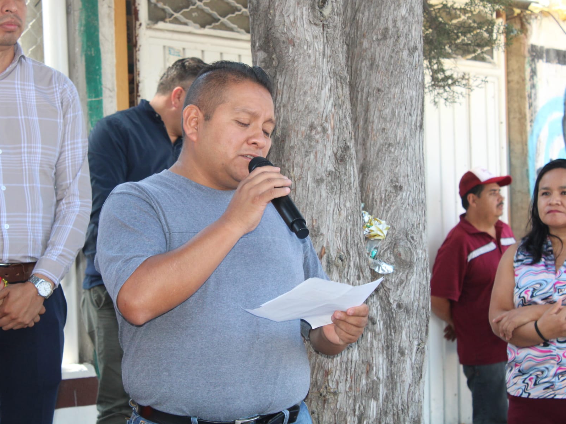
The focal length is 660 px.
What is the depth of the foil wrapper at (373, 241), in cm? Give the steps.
Endpoints: (375, 217), (381, 274)
Real span ≈ 21.5 cm
Span in pixels = √((381 − 375)² + (274 − 217)²) = 57 px
Depth = focal length × real span ÷ span in pixels = 660 × 21.5 ÷ 57 = 248.9 cm
